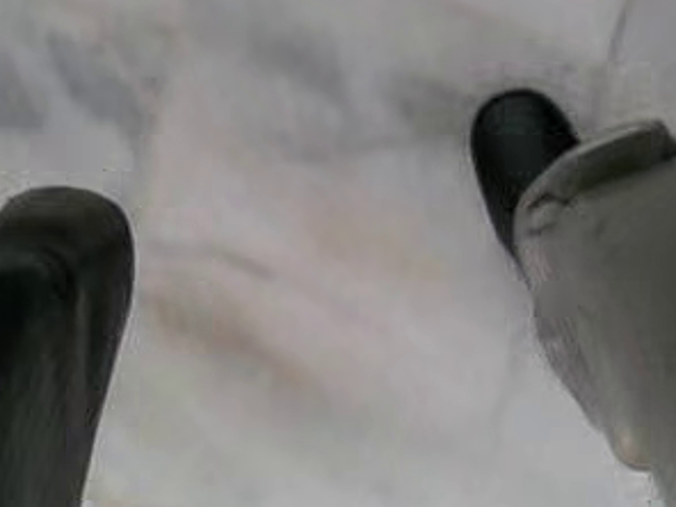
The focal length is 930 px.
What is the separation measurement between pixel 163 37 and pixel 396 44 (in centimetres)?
15.6

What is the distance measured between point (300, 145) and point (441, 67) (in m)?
0.11

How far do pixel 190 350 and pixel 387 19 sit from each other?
0.872 feet

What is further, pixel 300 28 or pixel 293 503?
pixel 293 503

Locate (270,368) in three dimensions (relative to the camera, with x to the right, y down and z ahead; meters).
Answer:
(-0.046, 0.079, 0.659)

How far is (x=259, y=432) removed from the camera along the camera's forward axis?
670 millimetres

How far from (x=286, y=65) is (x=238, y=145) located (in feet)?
0.21

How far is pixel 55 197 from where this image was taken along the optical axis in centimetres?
9.7

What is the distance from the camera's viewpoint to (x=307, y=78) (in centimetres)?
61.2

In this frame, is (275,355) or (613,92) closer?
(613,92)

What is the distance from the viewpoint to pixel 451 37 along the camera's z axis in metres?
0.59

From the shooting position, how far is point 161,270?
25.75 inches

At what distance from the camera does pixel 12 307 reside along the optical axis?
73 millimetres

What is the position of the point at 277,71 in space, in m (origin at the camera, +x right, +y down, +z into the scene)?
(-0.040, -0.120, 0.613)

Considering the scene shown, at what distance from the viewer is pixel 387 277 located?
24.95 inches

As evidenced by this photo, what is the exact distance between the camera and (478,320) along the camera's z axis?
63.2 cm

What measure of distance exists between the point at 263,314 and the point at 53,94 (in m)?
0.21

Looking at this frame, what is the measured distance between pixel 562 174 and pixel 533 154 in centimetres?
18.1

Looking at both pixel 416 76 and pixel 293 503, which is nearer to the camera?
pixel 416 76

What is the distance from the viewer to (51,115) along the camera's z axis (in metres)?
0.64

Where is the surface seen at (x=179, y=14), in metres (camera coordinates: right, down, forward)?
(-0.105, -0.159, 0.613)
